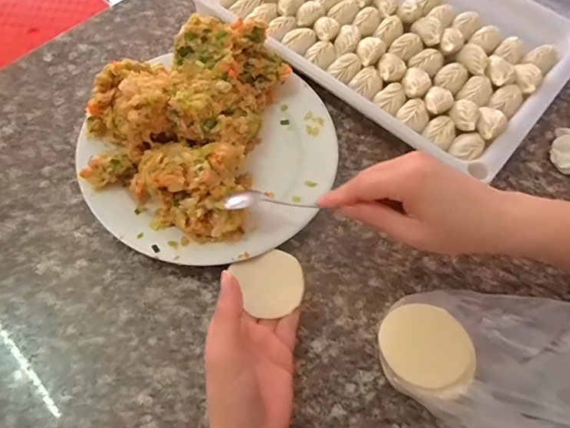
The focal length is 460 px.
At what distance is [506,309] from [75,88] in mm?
480

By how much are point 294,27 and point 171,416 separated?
15.98 inches

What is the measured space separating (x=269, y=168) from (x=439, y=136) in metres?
0.165

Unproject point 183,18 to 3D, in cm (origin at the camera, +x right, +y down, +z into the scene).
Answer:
(-12.7, -24.4, 55.5)

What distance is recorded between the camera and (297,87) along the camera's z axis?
489 millimetres

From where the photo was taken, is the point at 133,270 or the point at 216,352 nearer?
the point at 216,352

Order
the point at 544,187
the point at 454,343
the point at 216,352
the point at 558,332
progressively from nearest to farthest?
the point at 216,352, the point at 454,343, the point at 558,332, the point at 544,187

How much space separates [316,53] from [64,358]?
37.7 centimetres

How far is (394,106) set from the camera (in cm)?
46.7

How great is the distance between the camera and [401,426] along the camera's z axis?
375 millimetres

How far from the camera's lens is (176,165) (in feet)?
1.277

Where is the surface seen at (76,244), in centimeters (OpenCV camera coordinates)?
(-19.4, 2.8, 41.5)

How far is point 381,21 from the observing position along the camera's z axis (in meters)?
0.526

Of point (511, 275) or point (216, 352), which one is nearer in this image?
point (216, 352)

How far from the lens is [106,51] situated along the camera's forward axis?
52.1cm

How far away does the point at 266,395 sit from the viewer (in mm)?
332

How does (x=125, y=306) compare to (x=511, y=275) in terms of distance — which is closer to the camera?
(x=125, y=306)

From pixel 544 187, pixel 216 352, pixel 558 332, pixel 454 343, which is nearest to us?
pixel 216 352

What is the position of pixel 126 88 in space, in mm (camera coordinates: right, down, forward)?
(-137, -108, 385)

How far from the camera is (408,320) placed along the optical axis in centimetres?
36.5

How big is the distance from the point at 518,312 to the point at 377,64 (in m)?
0.274

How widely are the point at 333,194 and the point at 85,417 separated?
260 mm

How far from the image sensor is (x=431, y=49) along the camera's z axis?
0.503m
